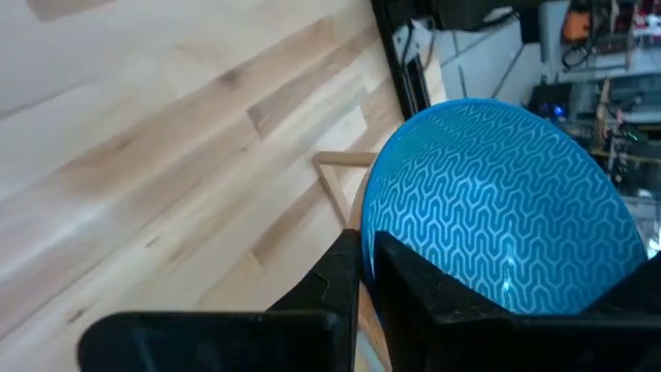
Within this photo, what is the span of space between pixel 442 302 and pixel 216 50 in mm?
344

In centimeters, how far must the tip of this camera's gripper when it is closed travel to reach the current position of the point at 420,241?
4.4

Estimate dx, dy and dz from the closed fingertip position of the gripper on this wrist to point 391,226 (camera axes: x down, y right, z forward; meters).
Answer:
(-0.003, 0.012, 0.027)

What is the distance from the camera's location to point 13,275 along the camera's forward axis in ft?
0.791

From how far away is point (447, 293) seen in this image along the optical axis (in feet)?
0.216

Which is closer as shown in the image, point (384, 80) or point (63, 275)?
point (63, 275)

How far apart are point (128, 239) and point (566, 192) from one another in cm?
32.5

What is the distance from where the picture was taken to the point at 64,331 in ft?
0.878

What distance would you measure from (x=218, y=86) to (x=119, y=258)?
18.6 centimetres

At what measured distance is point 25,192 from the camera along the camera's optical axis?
0.787ft

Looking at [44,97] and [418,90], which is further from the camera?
[418,90]

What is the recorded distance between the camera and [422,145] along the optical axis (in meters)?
0.142

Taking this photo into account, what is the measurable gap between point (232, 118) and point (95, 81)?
124 millimetres

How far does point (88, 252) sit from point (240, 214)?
14.3 cm

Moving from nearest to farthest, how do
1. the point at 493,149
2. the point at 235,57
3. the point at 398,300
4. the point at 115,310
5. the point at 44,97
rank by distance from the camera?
1. the point at 398,300
2. the point at 493,149
3. the point at 44,97
4. the point at 115,310
5. the point at 235,57

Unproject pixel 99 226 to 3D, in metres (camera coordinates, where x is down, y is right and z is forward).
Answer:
(0.032, -0.196, 0.277)

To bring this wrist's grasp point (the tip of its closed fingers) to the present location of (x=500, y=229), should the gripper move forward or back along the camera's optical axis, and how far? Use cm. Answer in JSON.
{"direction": "forward", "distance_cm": 4.9}

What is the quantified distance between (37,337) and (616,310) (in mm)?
364

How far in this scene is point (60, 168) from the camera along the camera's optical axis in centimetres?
25.3

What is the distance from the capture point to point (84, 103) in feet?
0.850

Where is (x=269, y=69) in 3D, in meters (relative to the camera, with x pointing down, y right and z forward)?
(-0.135, -0.075, 0.383)

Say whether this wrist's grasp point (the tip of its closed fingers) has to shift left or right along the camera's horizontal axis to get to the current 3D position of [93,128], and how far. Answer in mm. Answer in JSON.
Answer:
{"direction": "left", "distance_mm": 203}

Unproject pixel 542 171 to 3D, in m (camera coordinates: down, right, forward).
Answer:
(-0.008, 0.098, 0.158)

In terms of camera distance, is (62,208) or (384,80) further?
(384,80)

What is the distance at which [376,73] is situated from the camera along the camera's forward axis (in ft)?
1.750

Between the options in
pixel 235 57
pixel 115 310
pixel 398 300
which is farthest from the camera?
pixel 235 57

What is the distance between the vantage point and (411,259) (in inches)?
3.29
